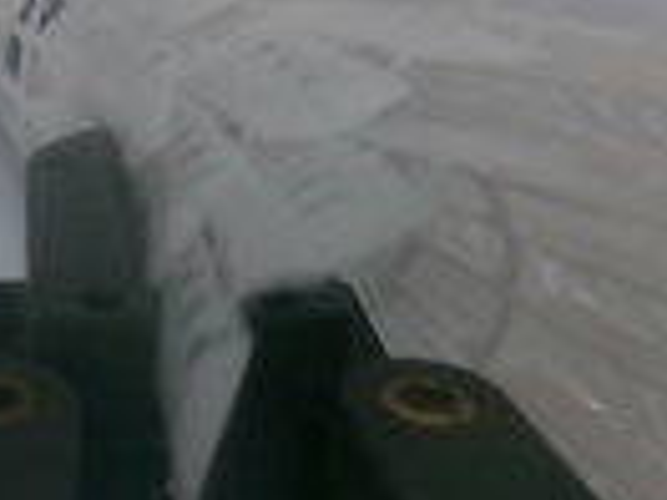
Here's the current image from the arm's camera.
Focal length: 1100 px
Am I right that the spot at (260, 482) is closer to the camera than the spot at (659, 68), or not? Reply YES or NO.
YES.

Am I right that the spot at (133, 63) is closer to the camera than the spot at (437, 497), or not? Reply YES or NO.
NO.

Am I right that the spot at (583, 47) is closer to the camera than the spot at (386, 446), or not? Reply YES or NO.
NO.

